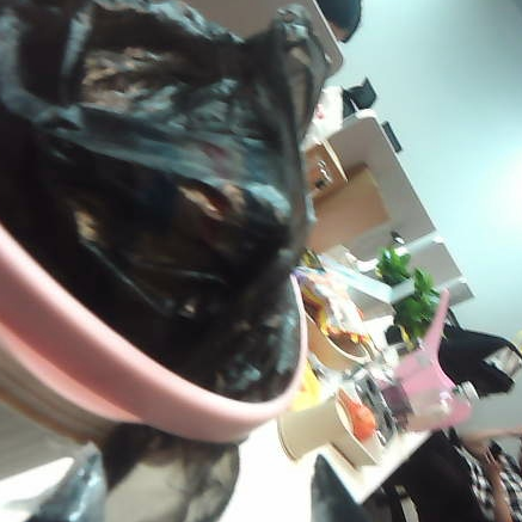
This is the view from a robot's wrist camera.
With the gripper as reference, the black garbage bag at column 124, row 133 sits to the left.
For the fingertips to be even with the black garbage bag at column 124, row 133, the arm must advance 9.1 cm.
The gripper, to aim squarely at the black garbage bag at column 124, row 133, must move in the image up.
